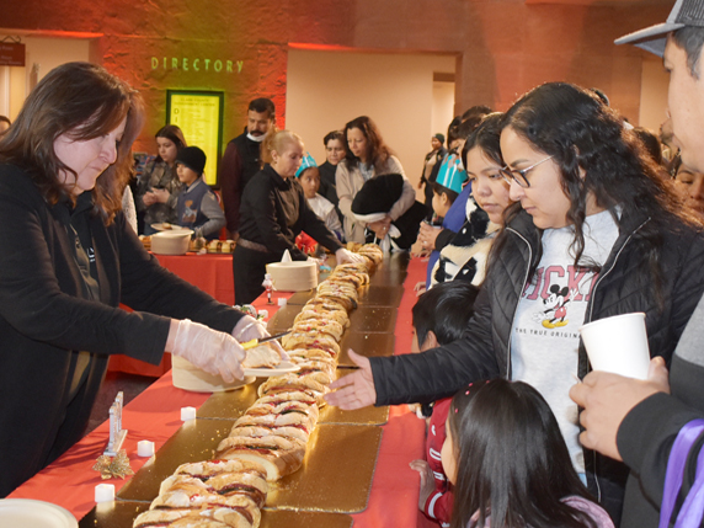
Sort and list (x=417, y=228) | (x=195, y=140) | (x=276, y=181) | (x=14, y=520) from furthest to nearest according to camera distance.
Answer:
(x=195, y=140) → (x=417, y=228) → (x=276, y=181) → (x=14, y=520)

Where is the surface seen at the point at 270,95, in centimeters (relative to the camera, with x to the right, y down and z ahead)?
(-103, -211, 1033)

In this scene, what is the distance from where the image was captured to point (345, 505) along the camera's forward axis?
1.73 m

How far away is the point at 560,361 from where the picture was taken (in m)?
1.78

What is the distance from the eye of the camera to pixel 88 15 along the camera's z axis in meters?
9.78

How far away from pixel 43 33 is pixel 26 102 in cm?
867

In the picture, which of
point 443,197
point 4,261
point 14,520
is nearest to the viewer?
point 14,520

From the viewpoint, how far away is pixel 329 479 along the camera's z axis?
73.6 inches

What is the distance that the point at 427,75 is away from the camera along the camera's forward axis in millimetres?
11858

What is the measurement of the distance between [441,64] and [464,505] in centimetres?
1202

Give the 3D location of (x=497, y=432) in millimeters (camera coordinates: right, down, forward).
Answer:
(271, 314, 1537)

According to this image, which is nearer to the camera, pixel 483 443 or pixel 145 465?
pixel 483 443

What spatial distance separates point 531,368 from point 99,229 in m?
1.24

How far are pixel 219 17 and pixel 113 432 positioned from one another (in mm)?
8863

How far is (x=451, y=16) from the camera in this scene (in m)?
10.6

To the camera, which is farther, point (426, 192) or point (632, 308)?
point (426, 192)

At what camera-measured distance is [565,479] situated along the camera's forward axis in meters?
1.58

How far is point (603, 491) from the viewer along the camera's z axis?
170 cm

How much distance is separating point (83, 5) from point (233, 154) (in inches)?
166

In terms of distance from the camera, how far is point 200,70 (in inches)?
400

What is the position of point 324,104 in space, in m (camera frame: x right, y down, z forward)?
(-0.39, -2.25, 11.63)

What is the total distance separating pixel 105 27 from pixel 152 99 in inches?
38.9

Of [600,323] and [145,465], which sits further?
[145,465]
